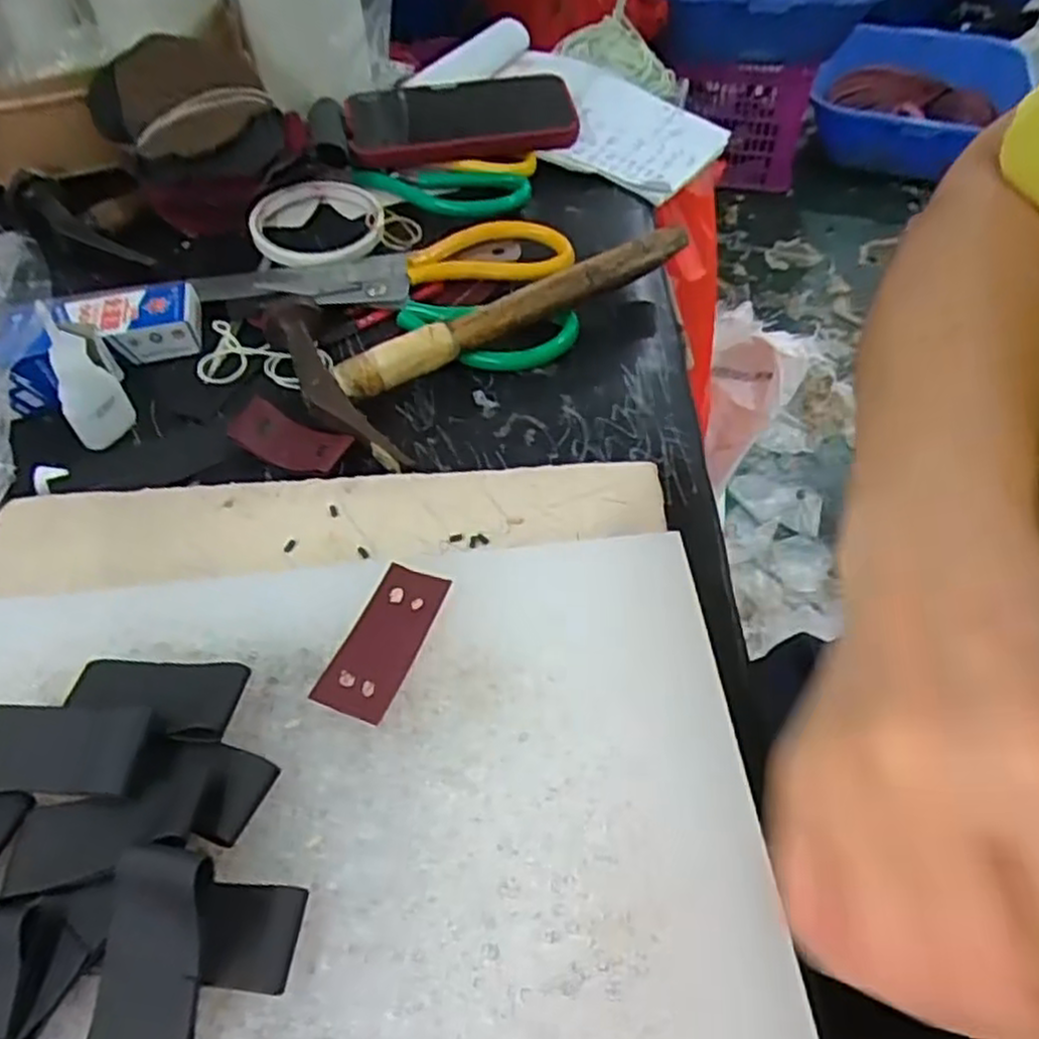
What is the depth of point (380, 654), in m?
0.28
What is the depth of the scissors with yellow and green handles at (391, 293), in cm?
46.3
